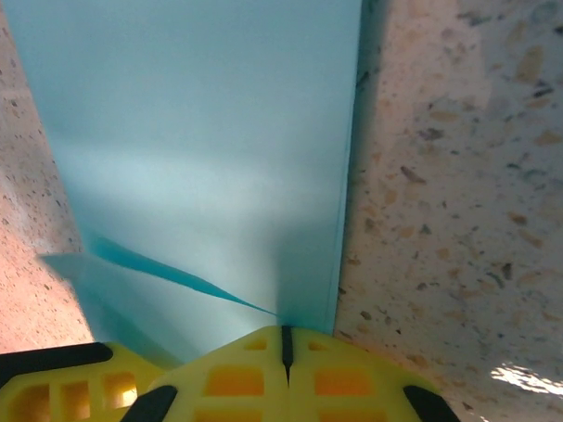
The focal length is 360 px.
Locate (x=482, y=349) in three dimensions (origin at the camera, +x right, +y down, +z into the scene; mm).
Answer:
(37, 25, 66)

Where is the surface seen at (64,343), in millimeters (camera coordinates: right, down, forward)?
(-125, 77, 208)

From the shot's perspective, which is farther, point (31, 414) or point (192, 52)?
point (31, 414)

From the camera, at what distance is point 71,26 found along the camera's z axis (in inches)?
3.44

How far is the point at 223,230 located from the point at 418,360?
0.052 metres

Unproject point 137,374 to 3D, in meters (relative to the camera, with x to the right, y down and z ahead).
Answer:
(-0.046, 0.052, 0.116)

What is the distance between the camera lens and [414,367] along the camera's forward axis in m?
0.076

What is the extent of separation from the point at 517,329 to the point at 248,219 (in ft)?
0.184

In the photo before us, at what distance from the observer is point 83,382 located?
0.105m

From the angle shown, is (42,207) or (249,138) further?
(42,207)

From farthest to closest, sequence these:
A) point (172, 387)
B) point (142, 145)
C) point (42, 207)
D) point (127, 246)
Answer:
point (42, 207)
point (127, 246)
point (142, 145)
point (172, 387)

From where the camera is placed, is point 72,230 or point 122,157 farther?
point 72,230

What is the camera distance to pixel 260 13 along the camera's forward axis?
6.1cm

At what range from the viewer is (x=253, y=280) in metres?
0.092

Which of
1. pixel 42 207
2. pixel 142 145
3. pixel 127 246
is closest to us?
pixel 142 145

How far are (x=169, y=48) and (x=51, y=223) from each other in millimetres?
102

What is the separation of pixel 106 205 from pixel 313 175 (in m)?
0.077

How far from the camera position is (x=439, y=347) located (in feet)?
0.231

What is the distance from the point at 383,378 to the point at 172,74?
73 millimetres

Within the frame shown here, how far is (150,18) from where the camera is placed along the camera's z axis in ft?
0.243

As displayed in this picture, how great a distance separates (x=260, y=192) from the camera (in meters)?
0.078

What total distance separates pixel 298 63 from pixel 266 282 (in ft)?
0.169

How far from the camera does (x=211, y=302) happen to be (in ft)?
0.349
